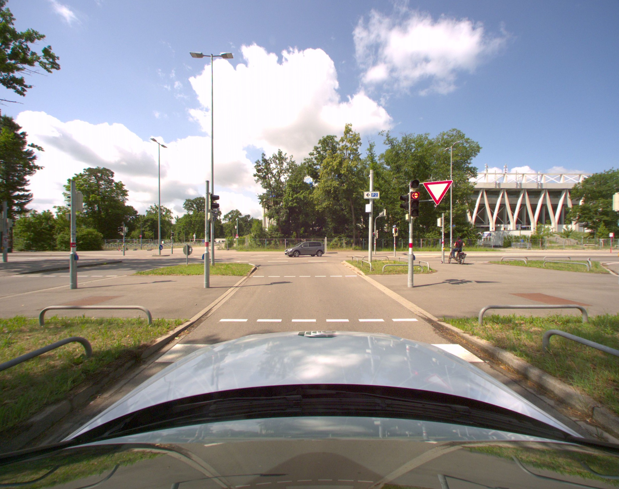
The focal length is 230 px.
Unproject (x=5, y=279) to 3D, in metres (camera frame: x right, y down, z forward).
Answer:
(-12.73, 1.47, 9.56)

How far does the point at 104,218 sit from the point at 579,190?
402ft

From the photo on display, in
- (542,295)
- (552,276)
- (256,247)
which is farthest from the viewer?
(256,247)

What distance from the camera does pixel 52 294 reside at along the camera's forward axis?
678 centimetres

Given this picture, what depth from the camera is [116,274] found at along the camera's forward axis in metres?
11.0

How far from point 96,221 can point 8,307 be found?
74.3m

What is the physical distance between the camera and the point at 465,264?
584 inches

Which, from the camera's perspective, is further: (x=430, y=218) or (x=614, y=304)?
(x=430, y=218)

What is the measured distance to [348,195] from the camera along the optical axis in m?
37.9

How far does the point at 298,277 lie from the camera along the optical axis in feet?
33.0

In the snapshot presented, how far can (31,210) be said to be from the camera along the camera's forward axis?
4487 cm

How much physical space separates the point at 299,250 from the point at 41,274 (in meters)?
17.5

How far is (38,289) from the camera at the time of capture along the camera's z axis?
761 cm

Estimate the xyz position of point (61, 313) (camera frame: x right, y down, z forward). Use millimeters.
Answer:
(-4953, 1367, 4549)

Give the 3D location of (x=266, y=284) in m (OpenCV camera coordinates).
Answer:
(-1.71, 1.49, 8.39)

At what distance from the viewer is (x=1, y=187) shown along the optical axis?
41.0 meters

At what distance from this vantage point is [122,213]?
63848mm

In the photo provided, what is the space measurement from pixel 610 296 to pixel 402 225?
3890cm

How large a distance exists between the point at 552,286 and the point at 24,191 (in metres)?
74.2

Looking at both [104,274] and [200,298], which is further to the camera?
[104,274]

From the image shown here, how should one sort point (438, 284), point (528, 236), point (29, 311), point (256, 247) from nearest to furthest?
point (29, 311) < point (438, 284) < point (256, 247) < point (528, 236)

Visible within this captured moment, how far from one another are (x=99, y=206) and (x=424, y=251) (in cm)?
7755

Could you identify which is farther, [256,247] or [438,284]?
[256,247]
